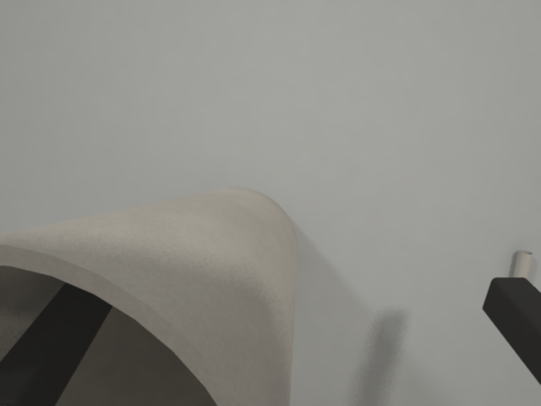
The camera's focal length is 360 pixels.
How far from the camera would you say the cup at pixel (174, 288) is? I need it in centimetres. 5.3cm.
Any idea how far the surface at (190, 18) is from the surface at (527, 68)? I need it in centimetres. 13.0cm.
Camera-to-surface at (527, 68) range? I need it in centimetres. 13.0cm.
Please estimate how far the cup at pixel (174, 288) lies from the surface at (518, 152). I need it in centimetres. 14.0cm.
